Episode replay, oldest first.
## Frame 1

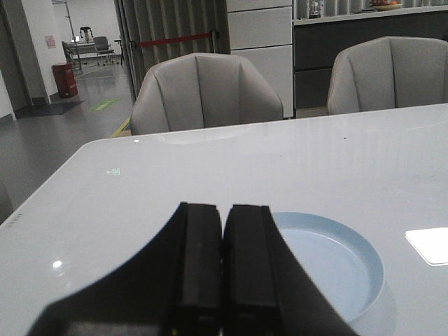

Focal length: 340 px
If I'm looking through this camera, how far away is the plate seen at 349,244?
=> 40.5 centimeters.
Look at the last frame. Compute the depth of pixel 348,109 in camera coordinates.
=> 101.9 centimeters.
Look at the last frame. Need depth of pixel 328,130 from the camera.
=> 81.2 centimeters.
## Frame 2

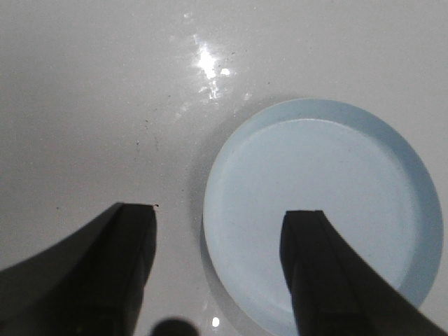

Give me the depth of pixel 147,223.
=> 10.1 centimeters.
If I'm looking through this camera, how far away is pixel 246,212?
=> 26.9 centimeters.
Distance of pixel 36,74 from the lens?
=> 28.3 centimeters.
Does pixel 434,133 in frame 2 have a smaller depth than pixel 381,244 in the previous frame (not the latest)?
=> Yes.
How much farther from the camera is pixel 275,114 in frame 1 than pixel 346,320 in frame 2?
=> 100.6 centimeters.
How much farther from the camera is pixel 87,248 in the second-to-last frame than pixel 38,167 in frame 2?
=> 19.2 centimeters.
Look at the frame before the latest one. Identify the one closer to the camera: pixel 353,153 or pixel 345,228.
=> Pixel 345,228.
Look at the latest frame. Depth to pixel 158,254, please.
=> 25.6 centimeters.
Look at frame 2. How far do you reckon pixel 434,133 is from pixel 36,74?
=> 34.1 centimeters.
